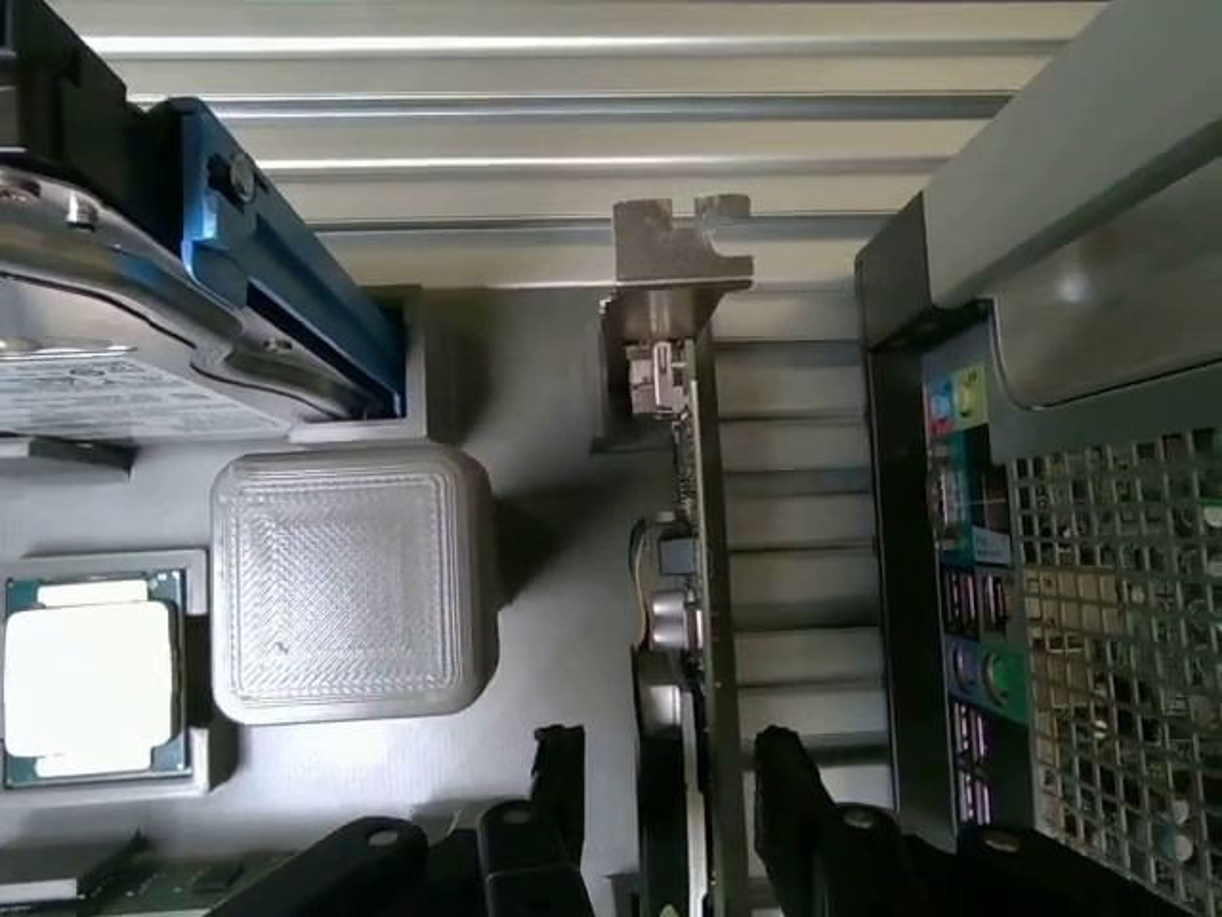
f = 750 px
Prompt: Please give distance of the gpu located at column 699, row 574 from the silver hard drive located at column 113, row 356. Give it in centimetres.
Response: Straight line: 10.5 centimetres.

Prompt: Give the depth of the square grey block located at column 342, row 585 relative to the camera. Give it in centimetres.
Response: 7.7 centimetres from the camera.

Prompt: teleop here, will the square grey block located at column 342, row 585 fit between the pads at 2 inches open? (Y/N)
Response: Y

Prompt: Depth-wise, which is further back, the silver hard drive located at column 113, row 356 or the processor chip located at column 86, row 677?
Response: My answer is the processor chip.

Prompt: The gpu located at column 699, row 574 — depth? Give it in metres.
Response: Its depth is about 0.142 metres.

